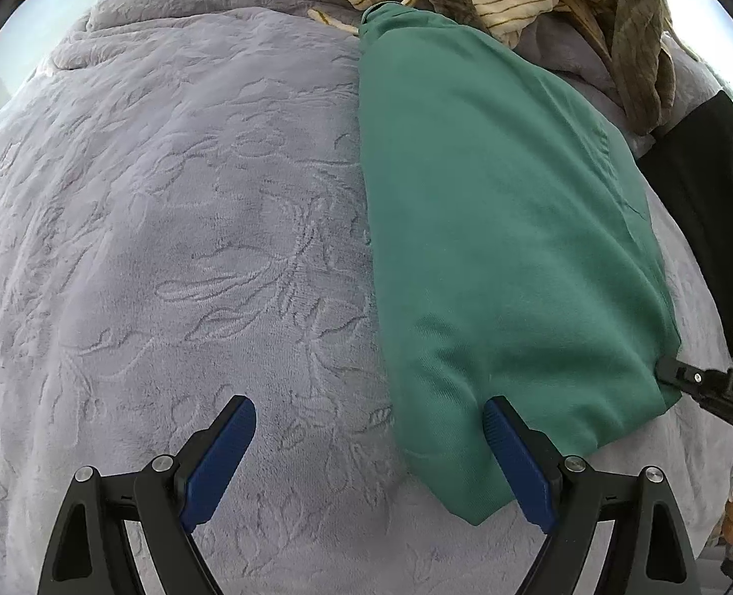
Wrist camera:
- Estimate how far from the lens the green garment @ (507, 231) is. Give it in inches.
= 5.5
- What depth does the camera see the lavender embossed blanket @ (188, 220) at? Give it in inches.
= 6.3
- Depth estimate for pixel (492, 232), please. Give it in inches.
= 5.5
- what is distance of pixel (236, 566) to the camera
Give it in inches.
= 4.2
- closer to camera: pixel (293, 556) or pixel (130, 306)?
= pixel (293, 556)
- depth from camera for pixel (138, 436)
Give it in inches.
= 4.8
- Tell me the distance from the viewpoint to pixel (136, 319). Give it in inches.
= 5.4
